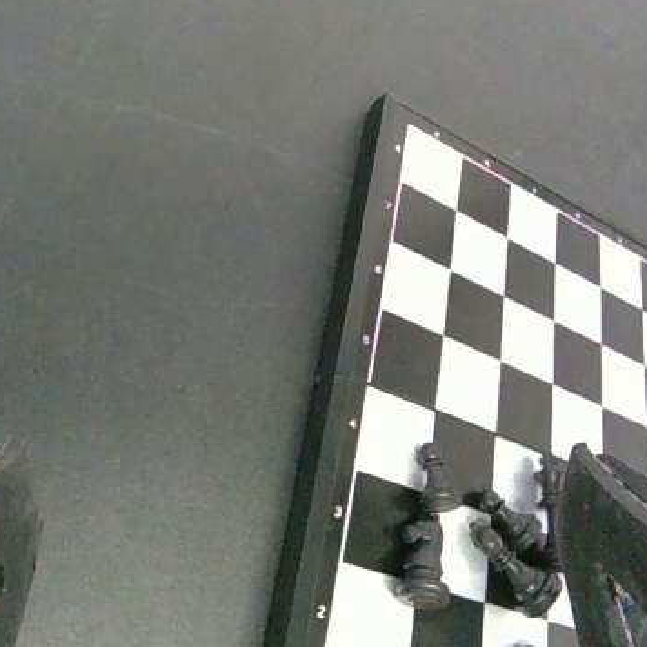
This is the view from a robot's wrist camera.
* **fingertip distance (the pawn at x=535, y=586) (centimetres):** 20.3
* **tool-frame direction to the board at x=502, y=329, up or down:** down
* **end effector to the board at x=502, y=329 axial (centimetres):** 19.7
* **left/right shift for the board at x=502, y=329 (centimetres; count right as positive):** 8.7
